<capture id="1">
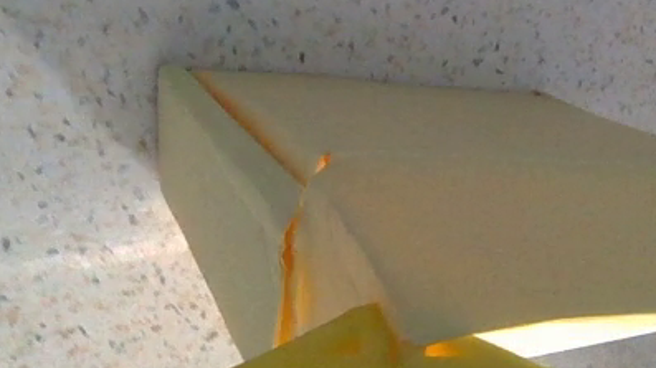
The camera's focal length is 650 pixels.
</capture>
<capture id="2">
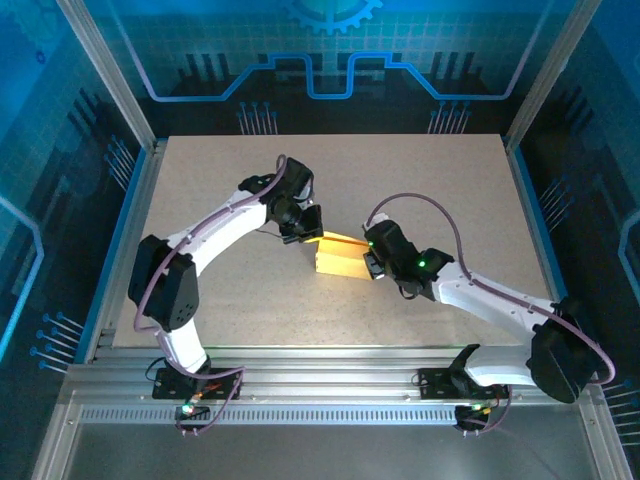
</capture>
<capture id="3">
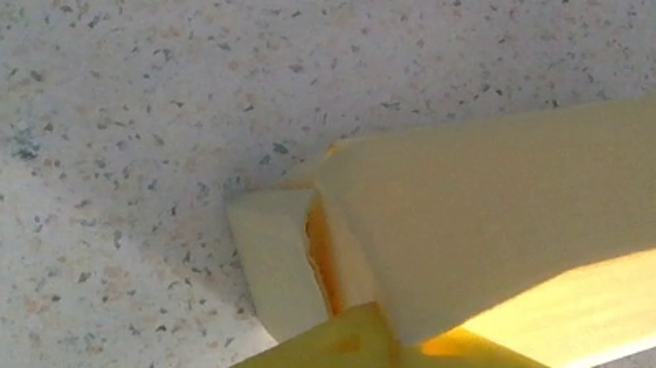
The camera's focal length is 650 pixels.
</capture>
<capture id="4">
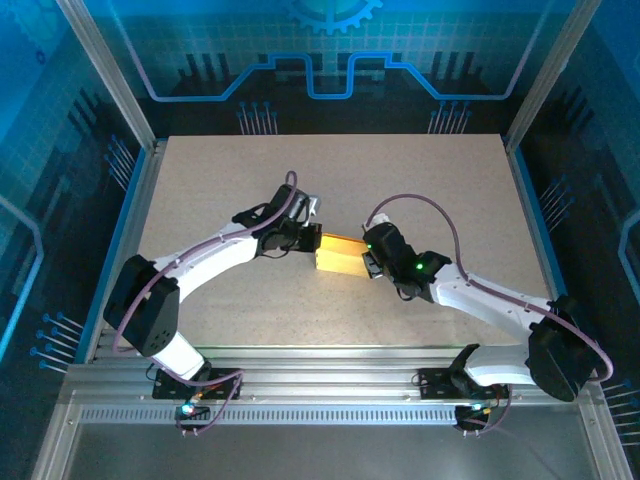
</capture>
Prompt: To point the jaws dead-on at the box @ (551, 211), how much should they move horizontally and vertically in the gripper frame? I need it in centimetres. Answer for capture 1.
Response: 2.9 cm right, 0.3 cm up

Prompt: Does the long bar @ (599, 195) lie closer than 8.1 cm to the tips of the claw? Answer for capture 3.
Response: Yes

